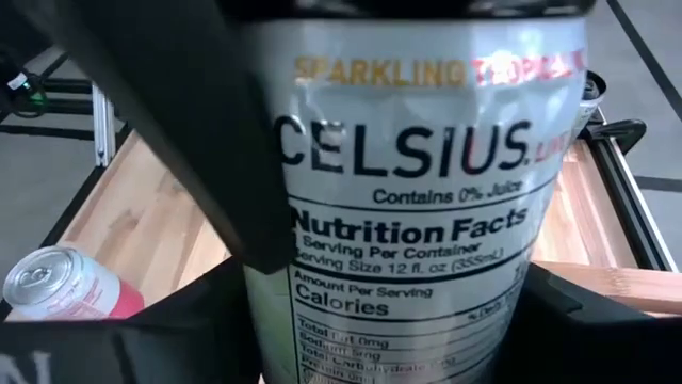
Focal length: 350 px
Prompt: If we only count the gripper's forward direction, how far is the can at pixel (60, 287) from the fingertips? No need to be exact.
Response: That'd be 14 cm.

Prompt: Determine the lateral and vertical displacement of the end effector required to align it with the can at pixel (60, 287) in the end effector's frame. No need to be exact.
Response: Needs 25 cm to the left and 12 cm down to point at the can at pixel (60, 287).

